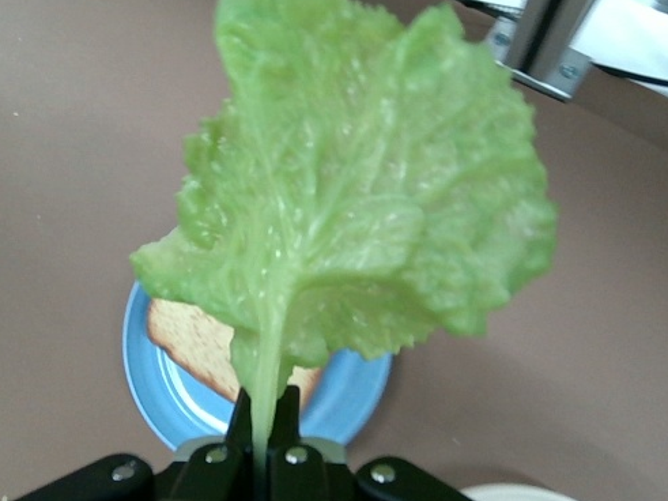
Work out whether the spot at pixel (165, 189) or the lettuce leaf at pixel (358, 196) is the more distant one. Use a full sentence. Ranking the spot at pixel (165, 189) and the lettuce leaf at pixel (358, 196) by depth, the farther comes out as the spot at pixel (165, 189).
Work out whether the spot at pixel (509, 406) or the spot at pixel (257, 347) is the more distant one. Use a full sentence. Ranking the spot at pixel (509, 406) and the spot at pixel (257, 347) by depth, the farther comes out as the spot at pixel (509, 406).
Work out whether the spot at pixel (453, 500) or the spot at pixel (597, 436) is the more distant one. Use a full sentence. Ranking the spot at pixel (453, 500) and the spot at pixel (597, 436) by depth, the farther comes out as the spot at pixel (597, 436).
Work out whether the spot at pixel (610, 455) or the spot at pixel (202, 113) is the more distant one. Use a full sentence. Ranking the spot at pixel (610, 455) and the spot at pixel (202, 113) by depth, the farther comes out as the spot at pixel (202, 113).
